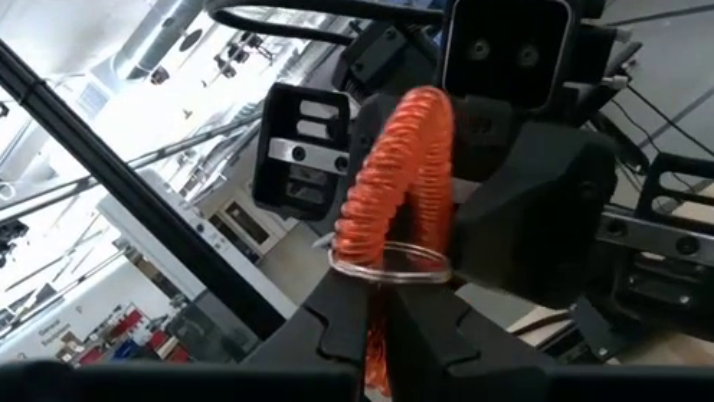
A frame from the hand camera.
[request] The spot at pixel 429,216 and the spot at pixel 77,147: how much farther off is the second one? [cm] Number only.
[reply] 47.8
[request] The spot at pixel 89,244 and the spot at pixel 612,15: how much farther off is the second one? [cm] Number only.
[reply] 73.1
[request] The spot at pixel 554,355 and the spot at pixel 703,131: how much farther off is the second one? [cm] Number only.
[reply] 165.9
